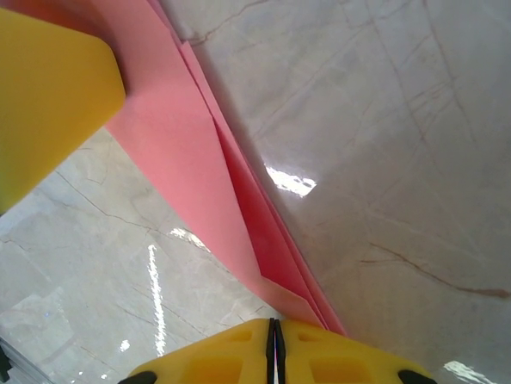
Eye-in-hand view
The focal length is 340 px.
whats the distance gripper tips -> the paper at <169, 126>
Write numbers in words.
Six centimetres.
